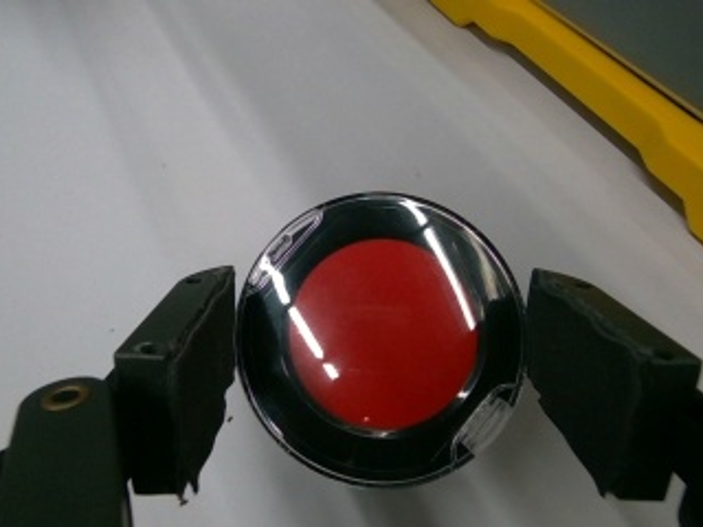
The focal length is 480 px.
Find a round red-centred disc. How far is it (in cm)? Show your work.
Location: (381, 319)
Opposite edges: (382, 240), (382, 429)
Apparent span = 429 - 240 = 189 px
Real span: about 3.3 cm
Depth = focal length * real span / apparent span = 480 * 3.3 / 189 = 8.4 cm
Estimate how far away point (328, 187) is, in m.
0.19
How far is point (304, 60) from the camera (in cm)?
22.9
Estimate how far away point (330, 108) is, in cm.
21.1
